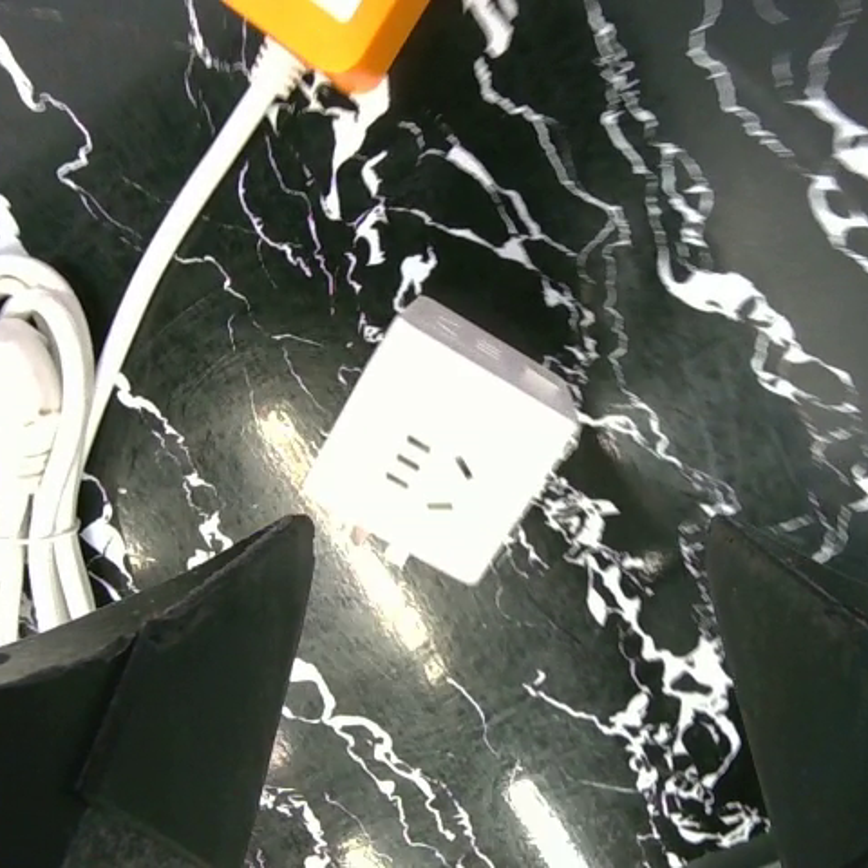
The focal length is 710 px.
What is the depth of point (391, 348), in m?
0.190
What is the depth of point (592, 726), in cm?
29.8
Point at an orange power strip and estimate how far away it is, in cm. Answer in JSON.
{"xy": [349, 40], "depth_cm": 19.1}
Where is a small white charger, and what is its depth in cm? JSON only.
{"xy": [454, 429], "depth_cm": 19.6}
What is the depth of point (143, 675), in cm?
8.2
